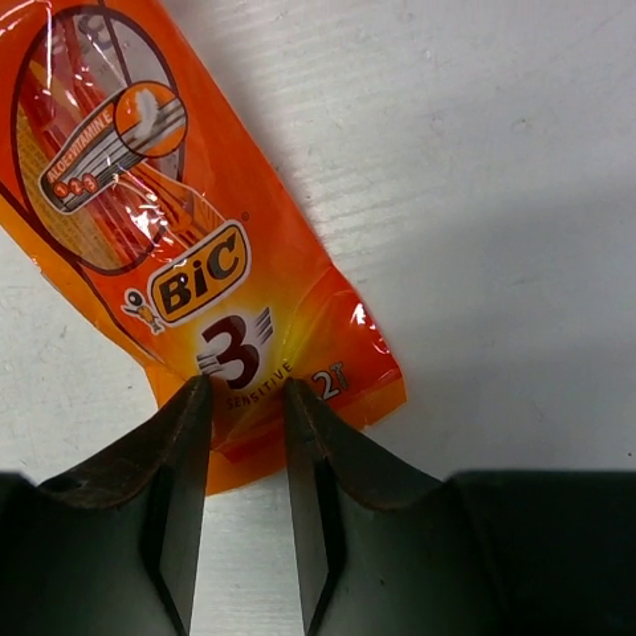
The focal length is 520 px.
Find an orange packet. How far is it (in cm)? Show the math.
Position in the image: (172, 252)
Edges: (39, 268), (228, 104)
Size in pixels = √((228 - 39)² + (268 - 104)²) = 250 px
Actual size ≈ 6.4 cm
Depth = focal length × actual size / size in pixels = 520 × 6.4 / 250 = 13.3 cm
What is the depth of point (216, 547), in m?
0.163
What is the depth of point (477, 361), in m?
0.137
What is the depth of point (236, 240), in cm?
13.1
